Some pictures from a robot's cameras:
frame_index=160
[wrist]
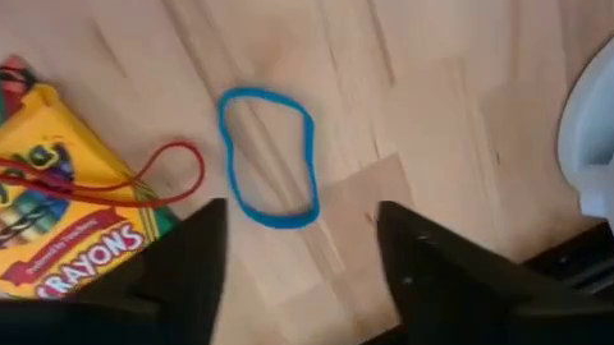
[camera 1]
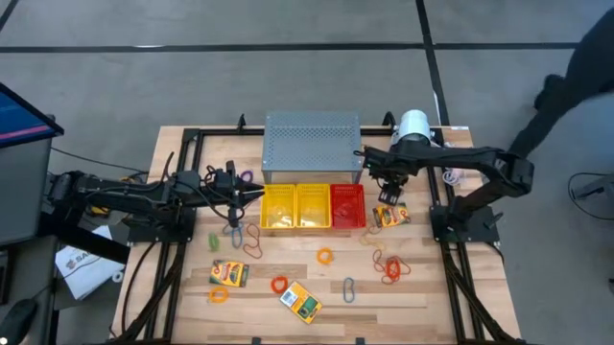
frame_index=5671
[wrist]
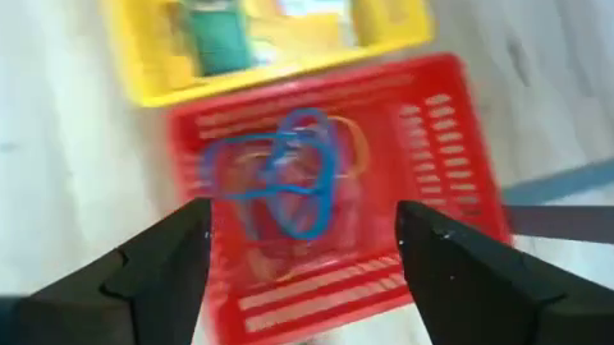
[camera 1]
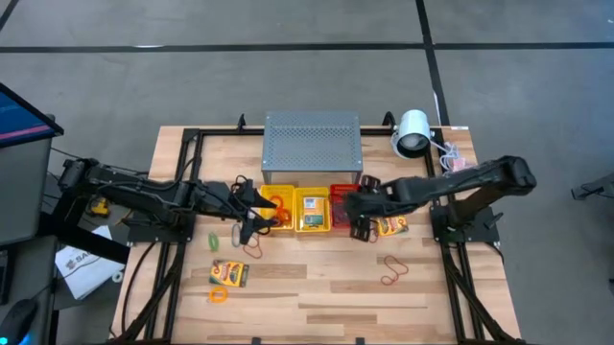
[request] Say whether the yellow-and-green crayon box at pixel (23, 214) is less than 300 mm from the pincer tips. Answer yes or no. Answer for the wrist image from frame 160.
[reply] yes
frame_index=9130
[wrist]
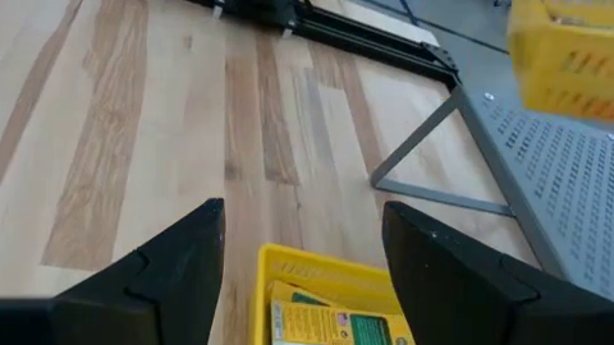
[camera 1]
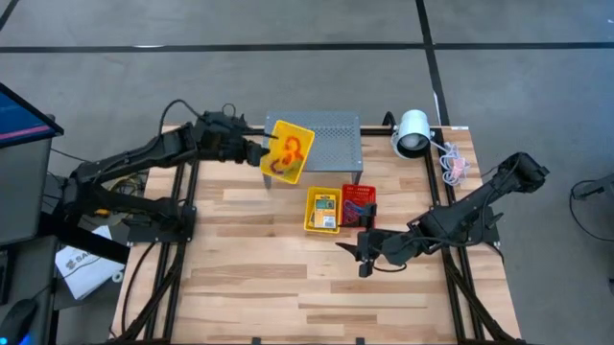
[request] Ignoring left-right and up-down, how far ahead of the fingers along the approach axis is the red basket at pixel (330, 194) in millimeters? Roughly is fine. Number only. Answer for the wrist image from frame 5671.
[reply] 114
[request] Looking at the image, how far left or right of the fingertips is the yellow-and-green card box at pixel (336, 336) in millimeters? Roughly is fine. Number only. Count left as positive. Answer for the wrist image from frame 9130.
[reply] -40
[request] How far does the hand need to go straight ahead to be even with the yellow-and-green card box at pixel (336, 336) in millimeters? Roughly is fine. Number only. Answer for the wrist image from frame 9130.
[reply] 135
